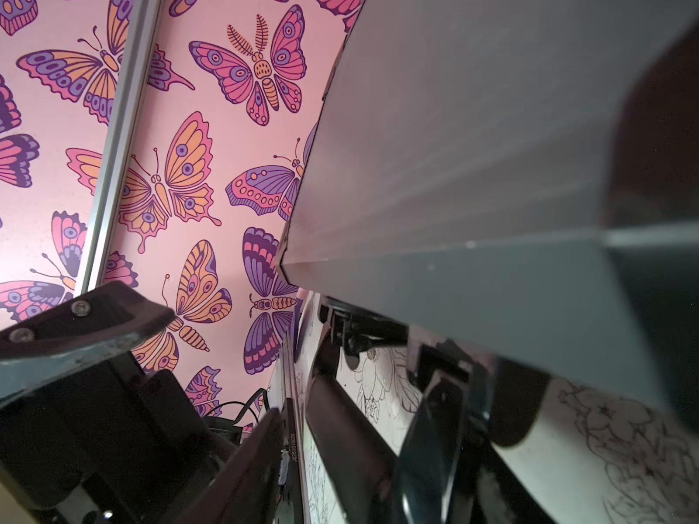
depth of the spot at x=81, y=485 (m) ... 0.148
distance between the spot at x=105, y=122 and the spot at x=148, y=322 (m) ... 0.605
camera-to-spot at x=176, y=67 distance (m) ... 0.542
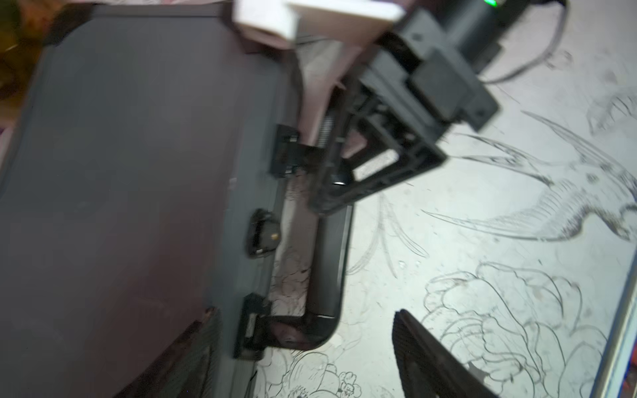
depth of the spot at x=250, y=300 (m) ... 0.151
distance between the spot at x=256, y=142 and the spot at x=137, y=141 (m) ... 0.087
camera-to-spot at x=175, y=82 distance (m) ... 0.161
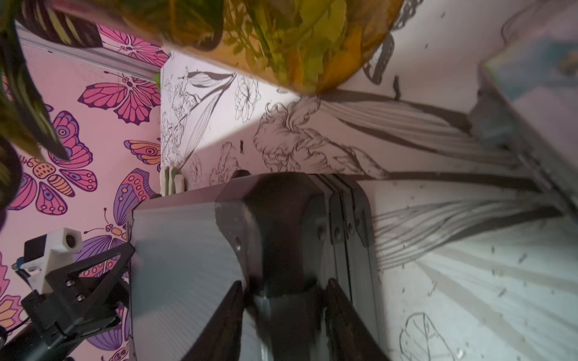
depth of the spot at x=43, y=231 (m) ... 0.437
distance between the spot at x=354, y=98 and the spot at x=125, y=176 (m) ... 0.616
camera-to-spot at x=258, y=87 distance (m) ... 0.252
